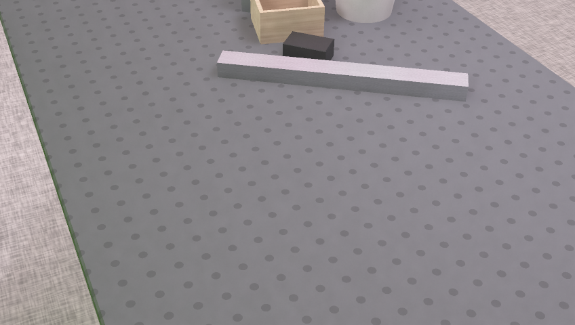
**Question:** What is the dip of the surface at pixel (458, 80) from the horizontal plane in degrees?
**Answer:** 0°

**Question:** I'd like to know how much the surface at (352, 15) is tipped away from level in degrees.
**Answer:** 82°

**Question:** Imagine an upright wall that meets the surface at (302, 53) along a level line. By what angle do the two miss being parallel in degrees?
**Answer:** 0°

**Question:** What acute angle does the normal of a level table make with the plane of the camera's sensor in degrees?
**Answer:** 39°

